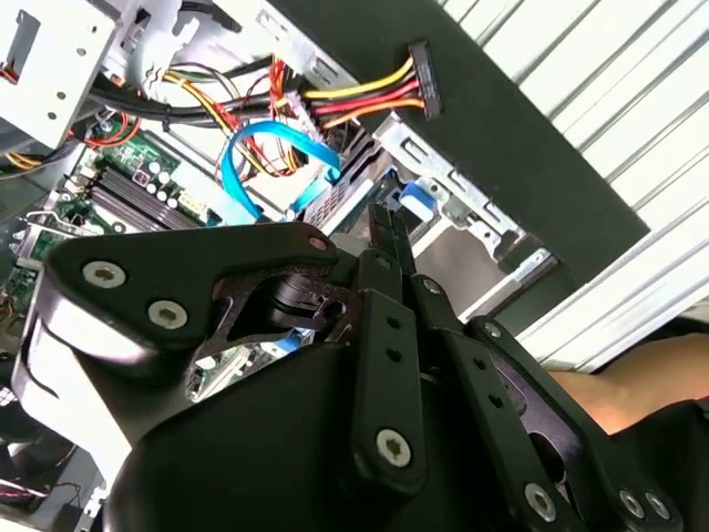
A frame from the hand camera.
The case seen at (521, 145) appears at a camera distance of 17.0 centimeters.
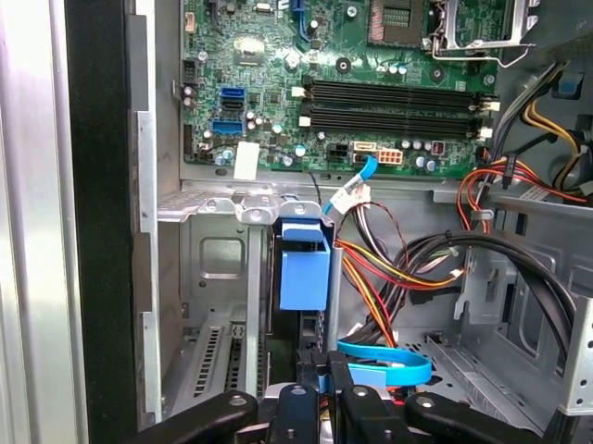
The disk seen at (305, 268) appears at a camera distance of 16.0 centimeters.
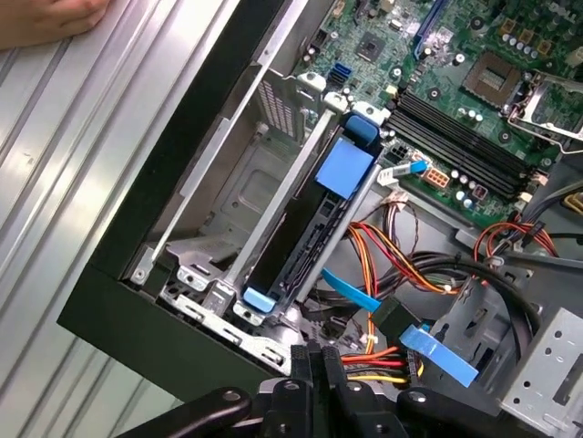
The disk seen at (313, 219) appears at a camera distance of 19.7 centimeters.
